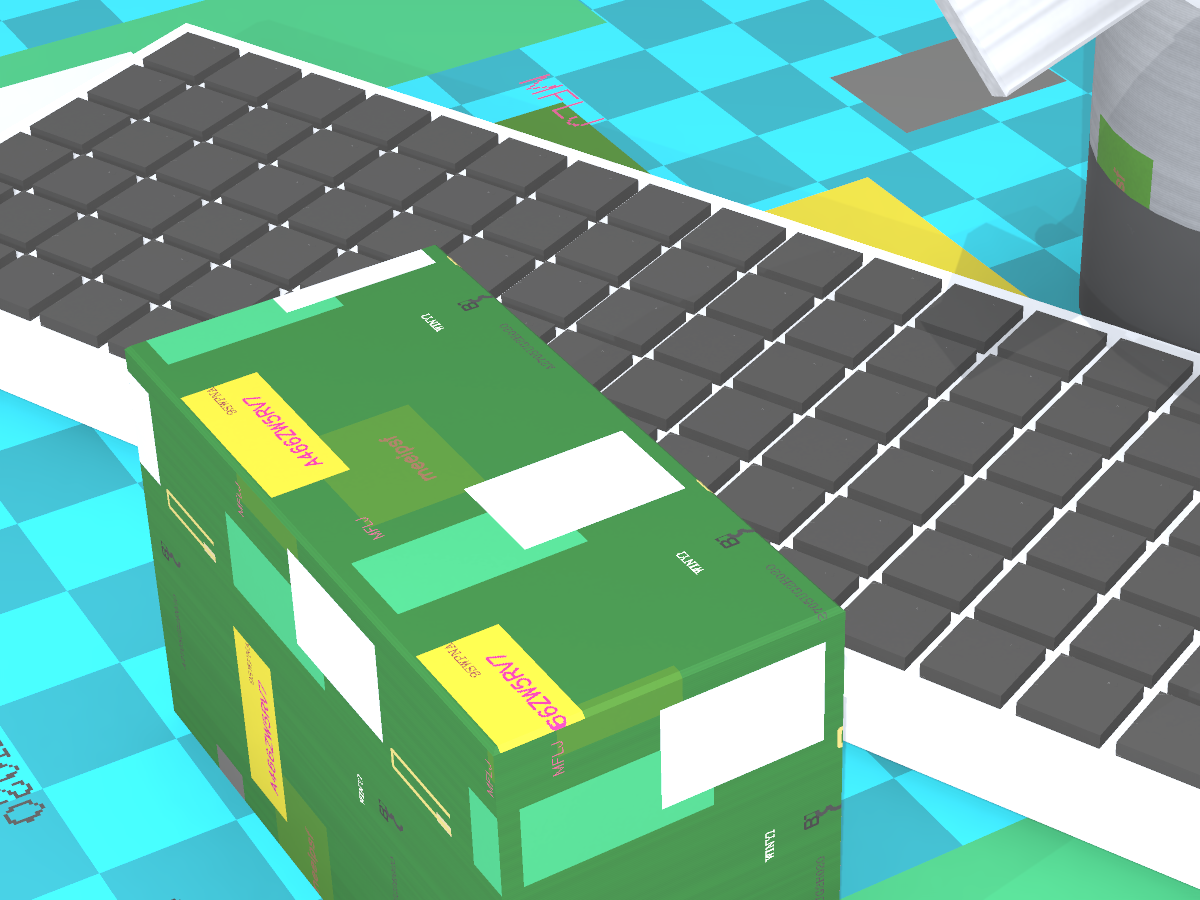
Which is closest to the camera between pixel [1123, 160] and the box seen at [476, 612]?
The box seen at [476, 612].
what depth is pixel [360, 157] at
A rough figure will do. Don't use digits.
Six hundred ninety-eight millimetres.
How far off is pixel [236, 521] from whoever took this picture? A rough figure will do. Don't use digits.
Five hundred one millimetres.
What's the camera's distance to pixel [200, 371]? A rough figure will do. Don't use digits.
Five hundred sixteen millimetres.
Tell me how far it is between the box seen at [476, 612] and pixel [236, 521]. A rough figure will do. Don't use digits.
Fifty-eight millimetres.
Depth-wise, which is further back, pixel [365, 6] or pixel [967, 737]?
Pixel [365, 6].
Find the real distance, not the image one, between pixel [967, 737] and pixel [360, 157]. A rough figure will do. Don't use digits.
Two hundred twenty-eight millimetres.
